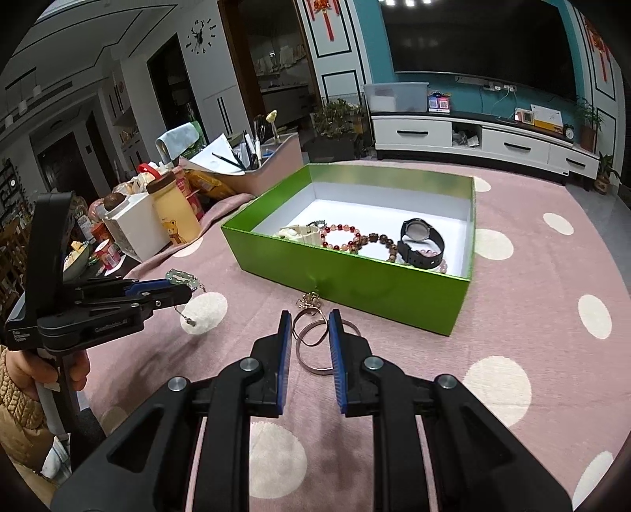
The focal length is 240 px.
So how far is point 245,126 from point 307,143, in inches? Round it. ~46 in
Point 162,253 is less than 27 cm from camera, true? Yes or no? no
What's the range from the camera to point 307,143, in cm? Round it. ~179 cm
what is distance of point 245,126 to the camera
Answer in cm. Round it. ~245 cm
